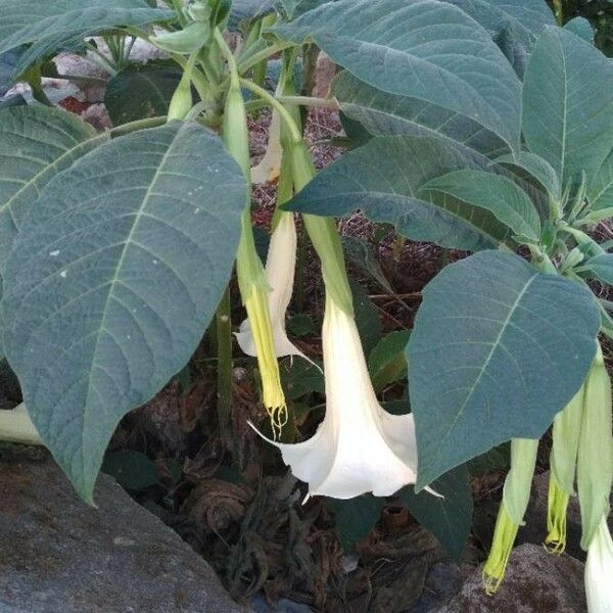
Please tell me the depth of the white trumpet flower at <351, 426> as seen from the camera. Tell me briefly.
40.8 inches from the camera.

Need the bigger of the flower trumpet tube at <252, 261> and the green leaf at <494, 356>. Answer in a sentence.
That would be the flower trumpet tube.

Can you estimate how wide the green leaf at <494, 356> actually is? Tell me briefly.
Something like 4.5 inches.

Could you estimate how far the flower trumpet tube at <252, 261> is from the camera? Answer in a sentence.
Its depth is about 38.3 inches.

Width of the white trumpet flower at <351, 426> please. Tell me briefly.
Approximately 5.9 inches.

